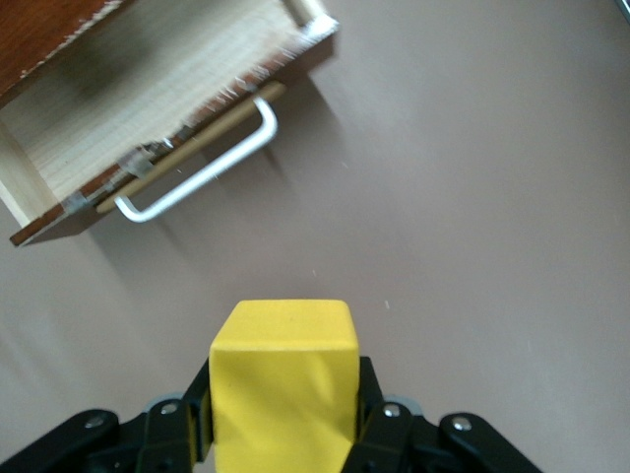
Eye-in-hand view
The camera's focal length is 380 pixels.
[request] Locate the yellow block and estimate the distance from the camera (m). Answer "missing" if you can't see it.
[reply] (x=283, y=378), 0.135 m
